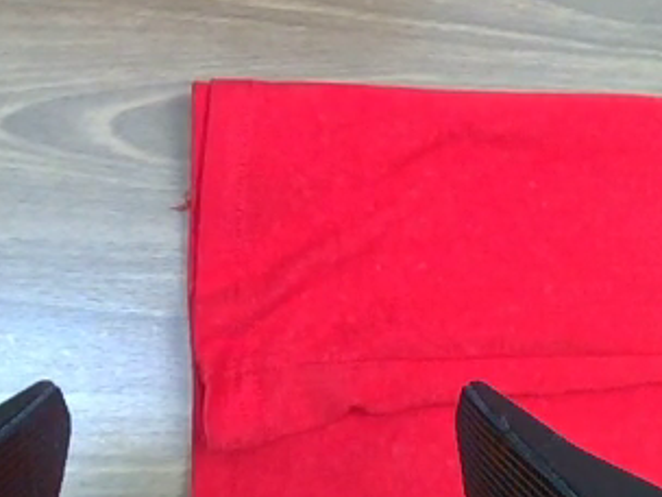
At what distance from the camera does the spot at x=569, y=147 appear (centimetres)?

Roughly 31.7cm.

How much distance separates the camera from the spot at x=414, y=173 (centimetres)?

The depth is 30.1cm.

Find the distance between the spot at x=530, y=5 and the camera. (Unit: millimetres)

Its depth is about 333mm.

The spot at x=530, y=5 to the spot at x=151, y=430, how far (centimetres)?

About 21.1cm.

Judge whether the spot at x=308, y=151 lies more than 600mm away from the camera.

Nope

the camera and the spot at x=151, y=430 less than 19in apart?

Yep

